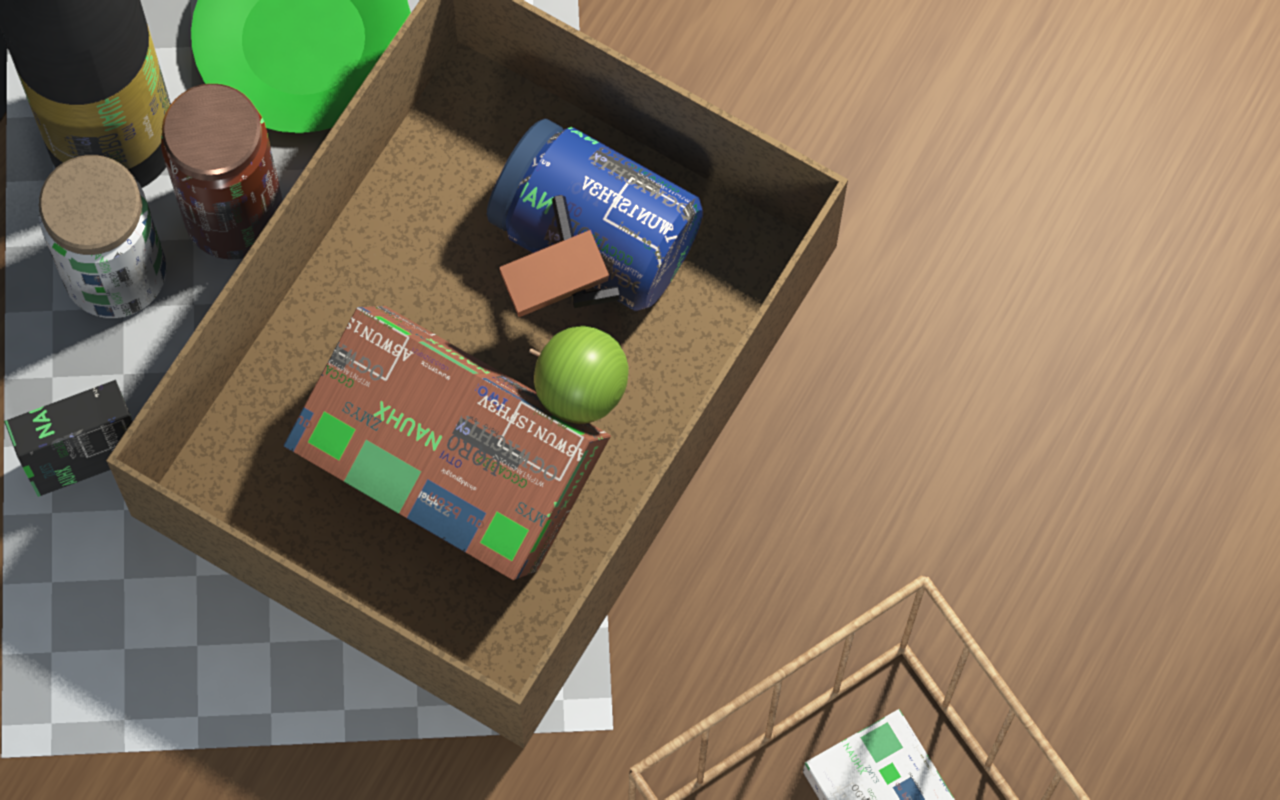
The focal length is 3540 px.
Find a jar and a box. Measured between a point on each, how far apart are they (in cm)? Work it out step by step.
Jar: at (601, 202), depth: about 228.2 cm
Box: at (446, 441), depth: about 223.2 cm
Difference across the image: about 18.2 cm
Depth difference = 228.2 - 223.2 = 5.0 cm
Total distance = sqrt(difference across the image^2 + depth difference^2) = sqrt(18.2^2 + 5.0^2) = 18.9 cm
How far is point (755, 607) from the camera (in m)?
2.29
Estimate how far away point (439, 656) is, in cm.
215.2
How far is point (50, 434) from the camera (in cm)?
222.9
